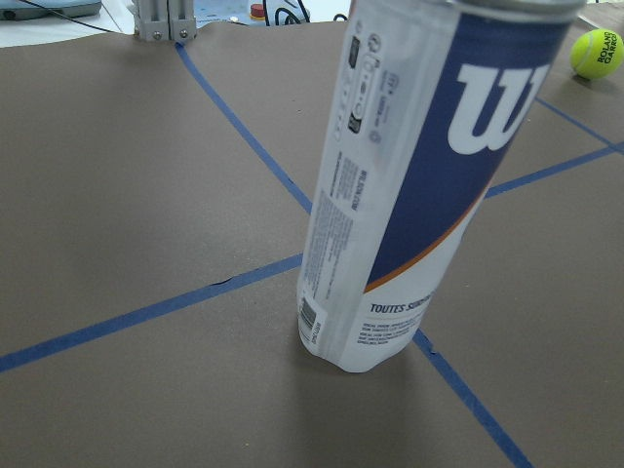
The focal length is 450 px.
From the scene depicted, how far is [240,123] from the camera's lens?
448 mm

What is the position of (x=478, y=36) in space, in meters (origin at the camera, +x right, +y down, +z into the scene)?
(0.047, -0.056, 0.128)

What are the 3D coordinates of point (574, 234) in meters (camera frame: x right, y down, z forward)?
(0.232, -0.001, 0.399)

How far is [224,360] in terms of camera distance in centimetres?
26.6

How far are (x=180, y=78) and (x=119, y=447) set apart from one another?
39.0 cm

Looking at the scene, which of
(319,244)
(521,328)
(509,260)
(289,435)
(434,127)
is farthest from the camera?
(509,260)

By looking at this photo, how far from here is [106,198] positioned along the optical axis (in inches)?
13.69

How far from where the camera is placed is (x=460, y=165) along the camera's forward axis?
0.16 m

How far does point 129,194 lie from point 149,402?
0.574 feet

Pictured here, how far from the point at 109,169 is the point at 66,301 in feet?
0.44

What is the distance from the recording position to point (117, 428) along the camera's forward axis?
23.1cm

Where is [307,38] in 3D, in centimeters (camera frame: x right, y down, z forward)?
(-0.6, -27.1, 62.1)

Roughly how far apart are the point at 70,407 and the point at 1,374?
4.4cm

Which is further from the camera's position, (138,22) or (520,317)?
(138,22)

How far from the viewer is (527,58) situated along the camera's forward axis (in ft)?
0.44

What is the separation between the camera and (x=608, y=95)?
2.087 ft

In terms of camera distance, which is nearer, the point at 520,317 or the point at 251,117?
the point at 520,317

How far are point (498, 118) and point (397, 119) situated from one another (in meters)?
0.03

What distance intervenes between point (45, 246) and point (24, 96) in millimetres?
208

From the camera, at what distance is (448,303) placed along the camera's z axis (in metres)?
0.32

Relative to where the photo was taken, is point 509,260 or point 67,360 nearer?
point 67,360

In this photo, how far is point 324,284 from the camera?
0.737 feet

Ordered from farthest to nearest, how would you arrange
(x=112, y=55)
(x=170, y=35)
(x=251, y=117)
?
(x=170, y=35) → (x=112, y=55) → (x=251, y=117)
